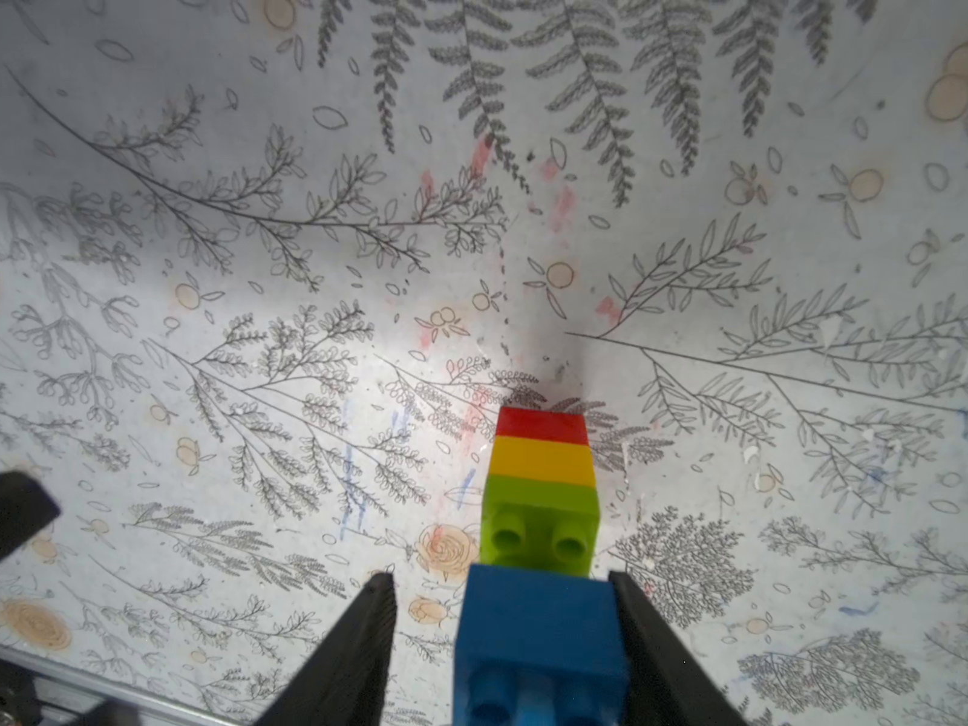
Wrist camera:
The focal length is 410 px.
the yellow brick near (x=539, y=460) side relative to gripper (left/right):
right
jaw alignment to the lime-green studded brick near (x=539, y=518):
1 cm right / 1 cm up
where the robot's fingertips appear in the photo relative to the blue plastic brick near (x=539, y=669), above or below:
above
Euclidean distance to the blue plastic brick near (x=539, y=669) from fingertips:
2 cm
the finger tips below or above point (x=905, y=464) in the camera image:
below
